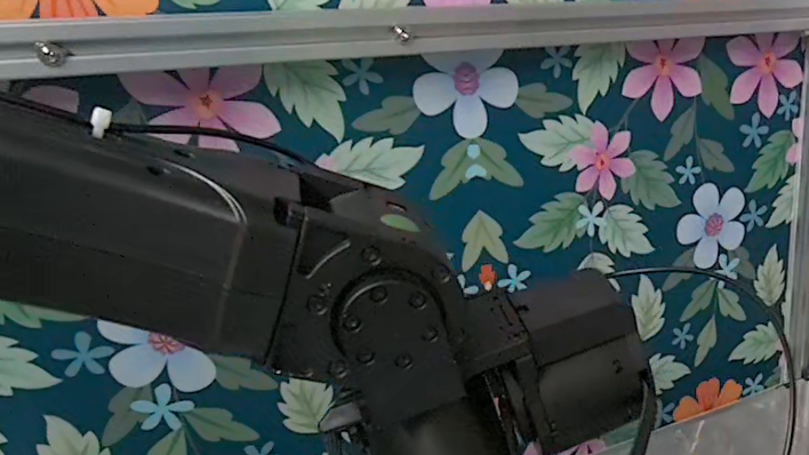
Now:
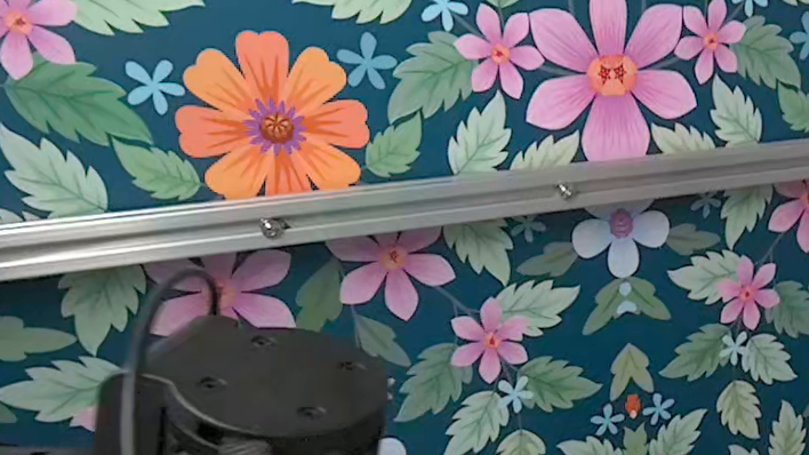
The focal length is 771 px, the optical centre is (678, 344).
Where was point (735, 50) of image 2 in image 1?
out of view
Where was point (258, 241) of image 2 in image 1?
[34, 69]
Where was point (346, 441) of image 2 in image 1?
moved
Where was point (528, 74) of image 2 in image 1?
out of view
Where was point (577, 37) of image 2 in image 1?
out of view
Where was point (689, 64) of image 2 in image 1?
out of view
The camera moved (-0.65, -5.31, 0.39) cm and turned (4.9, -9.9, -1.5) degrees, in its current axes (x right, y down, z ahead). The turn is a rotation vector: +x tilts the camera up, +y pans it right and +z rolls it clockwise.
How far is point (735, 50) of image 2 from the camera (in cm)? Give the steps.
Match in image 1: out of view, so can't triangulate
Depth ≈ 65.8 cm
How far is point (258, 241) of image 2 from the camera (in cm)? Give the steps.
Match in image 1: (34, 69)
Lens distortion: small, but non-square pixels can throw off triangulation
Depth ≈ 53.0 cm
